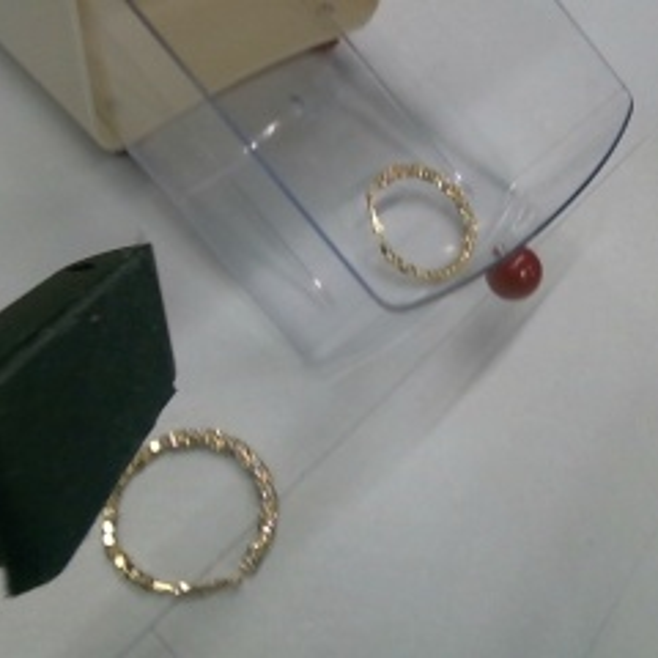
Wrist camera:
Q1. Find the true width of the red knob. Measure in millimeters.
A1. 16 mm

